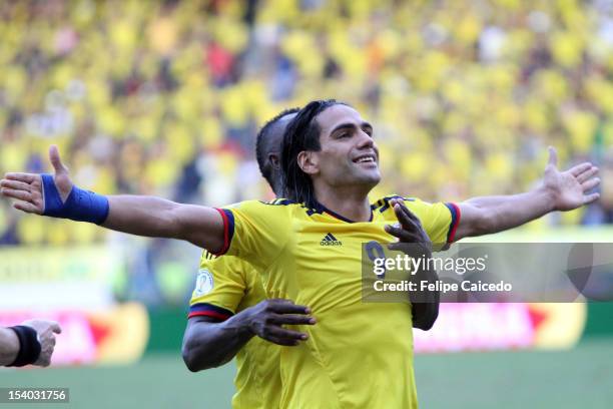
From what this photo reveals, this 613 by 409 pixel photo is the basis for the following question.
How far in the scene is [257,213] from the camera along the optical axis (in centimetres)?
874

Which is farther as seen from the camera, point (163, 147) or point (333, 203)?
point (163, 147)

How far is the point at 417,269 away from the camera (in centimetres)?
869

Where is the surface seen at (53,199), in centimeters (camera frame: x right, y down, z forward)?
(-99, -2, 784)

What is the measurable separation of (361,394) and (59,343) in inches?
832

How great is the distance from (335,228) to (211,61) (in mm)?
26519

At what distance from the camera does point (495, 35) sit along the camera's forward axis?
114ft

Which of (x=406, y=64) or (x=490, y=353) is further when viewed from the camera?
(x=406, y=64)

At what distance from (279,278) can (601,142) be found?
77.2 ft

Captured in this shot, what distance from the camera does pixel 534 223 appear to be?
3064 centimetres

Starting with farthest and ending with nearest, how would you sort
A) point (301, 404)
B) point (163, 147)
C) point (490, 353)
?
point (163, 147)
point (490, 353)
point (301, 404)

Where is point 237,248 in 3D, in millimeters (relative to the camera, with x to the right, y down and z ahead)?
(-297, 188, 8633)

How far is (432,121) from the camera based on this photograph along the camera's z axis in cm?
3347

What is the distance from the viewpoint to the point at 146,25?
3637 centimetres

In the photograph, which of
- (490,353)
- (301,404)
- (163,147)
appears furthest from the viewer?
(163,147)

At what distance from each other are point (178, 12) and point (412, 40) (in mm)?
4446

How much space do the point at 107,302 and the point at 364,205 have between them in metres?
20.9

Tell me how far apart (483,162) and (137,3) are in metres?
8.19

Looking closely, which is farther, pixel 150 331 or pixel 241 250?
pixel 150 331

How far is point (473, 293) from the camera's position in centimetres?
1230

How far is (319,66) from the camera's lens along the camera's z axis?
34.7 meters

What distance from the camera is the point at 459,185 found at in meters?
32.1

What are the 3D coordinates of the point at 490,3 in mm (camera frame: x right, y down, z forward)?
(3246, -3547, 35250)
